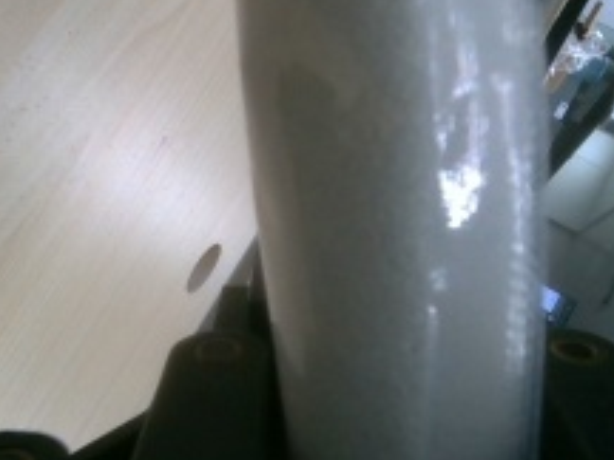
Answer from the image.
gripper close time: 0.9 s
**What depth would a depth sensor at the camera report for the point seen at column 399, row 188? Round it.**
About 0.06 m.

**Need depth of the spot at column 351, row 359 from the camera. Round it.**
Somewhere near 0.06 m.

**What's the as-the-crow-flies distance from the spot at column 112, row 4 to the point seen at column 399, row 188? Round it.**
I get 0.25 m.

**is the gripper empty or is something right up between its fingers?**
something is between them

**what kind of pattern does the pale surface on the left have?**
light wood grain

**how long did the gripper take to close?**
0.9 s

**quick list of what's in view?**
A shiny grey cylinder-like object, black gripper parts, a pale wood-look surface and some blurry clutter at the right.

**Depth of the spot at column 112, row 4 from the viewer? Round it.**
0.27 m, roughly.

